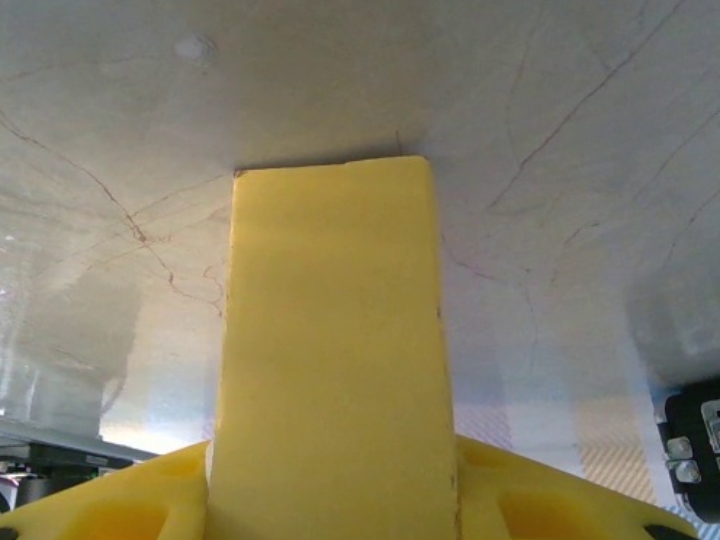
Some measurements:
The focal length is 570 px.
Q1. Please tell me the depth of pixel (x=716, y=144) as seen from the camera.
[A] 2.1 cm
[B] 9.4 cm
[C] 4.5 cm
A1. B

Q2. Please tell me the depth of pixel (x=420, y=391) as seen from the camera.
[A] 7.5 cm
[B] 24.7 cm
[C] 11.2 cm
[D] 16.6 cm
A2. A

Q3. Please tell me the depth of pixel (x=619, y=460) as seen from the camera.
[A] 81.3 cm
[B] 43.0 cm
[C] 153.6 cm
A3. A

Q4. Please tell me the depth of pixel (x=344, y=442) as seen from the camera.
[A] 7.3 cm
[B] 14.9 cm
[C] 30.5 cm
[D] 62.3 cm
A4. A

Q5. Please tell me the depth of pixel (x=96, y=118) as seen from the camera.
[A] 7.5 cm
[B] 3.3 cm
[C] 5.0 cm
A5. A

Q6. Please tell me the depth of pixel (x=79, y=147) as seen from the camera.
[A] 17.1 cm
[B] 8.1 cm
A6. B

